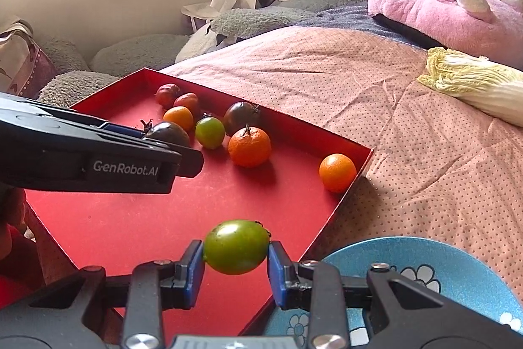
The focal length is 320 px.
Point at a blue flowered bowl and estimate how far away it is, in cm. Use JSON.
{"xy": [440, 267], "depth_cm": 19.9}
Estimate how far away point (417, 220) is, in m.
0.24
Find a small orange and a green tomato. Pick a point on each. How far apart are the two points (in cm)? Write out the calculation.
Small orange: at (337, 169), depth ≈ 26.3 cm
Green tomato: at (235, 246), depth ≈ 13.0 cm
Gap in the image plane ≈ 9.3 cm
Depth gap = 26.3 - 13.0 = 13.3 cm
Total distance = sqrt(gap in the image plane^2 + depth gap^2) = sqrt(9.3^2 + 13.3^2) = 16.2 cm
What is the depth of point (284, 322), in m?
0.18
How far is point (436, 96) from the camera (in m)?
0.36
